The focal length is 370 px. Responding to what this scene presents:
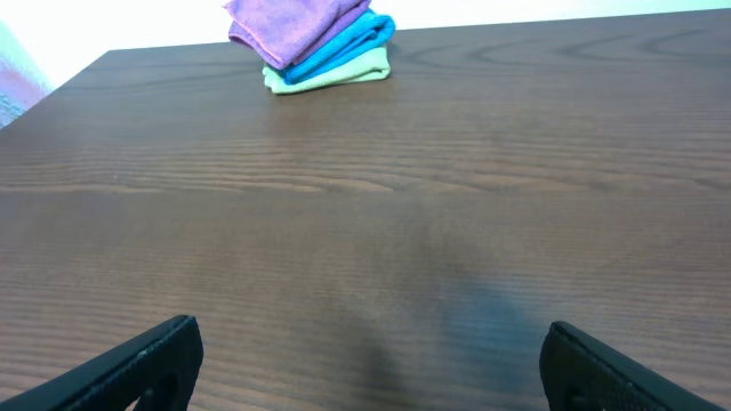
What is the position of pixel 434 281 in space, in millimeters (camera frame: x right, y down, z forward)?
(45, 52, 255)

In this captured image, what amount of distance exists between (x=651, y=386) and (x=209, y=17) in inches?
27.33

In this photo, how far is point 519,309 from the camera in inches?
9.22

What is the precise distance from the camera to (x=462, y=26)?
21.30 inches

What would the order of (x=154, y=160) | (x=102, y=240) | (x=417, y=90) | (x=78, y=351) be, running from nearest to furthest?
(x=78, y=351) < (x=102, y=240) < (x=154, y=160) < (x=417, y=90)

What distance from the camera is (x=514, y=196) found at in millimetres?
301

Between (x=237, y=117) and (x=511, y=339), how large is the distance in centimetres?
36.8

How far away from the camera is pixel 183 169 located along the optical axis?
0.373 meters

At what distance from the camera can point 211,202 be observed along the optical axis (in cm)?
33.5

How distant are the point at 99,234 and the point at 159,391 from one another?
0.306 meters

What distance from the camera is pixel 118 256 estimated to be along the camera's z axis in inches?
11.89

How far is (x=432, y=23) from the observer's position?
56.1cm

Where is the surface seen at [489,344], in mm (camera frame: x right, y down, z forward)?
(72, 83, 222)

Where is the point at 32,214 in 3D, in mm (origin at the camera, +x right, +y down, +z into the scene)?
(-323, 7, 352)

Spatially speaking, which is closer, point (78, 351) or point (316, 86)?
point (78, 351)

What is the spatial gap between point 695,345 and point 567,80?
0.988ft

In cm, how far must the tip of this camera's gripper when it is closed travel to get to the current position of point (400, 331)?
14.7

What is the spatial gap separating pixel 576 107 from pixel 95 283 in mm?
461

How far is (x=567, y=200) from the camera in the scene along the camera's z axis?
292 millimetres

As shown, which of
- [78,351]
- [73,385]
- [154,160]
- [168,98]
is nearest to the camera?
[73,385]

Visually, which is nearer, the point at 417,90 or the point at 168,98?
the point at 417,90

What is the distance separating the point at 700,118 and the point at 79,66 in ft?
3.035

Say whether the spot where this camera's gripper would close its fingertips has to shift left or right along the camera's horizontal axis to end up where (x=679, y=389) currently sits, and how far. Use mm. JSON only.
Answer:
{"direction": "right", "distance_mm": 53}

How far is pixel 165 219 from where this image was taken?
0.326 m

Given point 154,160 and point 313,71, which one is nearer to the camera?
point 154,160

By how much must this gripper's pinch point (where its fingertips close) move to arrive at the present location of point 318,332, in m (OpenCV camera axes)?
(-0.031, 0.048, 0.143)

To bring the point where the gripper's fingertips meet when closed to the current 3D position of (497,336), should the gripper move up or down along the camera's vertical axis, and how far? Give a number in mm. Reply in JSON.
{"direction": "down", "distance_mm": 45}
